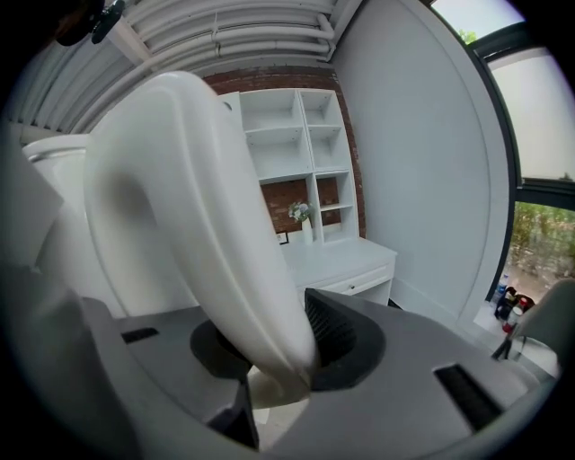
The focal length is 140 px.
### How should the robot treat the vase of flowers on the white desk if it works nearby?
Move slowly around it and avoid bumping it, since it could tip over.

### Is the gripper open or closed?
Closed around something

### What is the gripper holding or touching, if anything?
A smooth, curved white object

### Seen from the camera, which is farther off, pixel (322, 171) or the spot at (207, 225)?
Pixel (322, 171)

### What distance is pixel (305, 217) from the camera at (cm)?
101.6cm

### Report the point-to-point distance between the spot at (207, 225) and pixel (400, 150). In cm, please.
122.7cm

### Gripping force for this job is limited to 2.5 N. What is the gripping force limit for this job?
2.5 N

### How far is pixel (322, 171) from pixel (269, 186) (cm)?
49.0cm

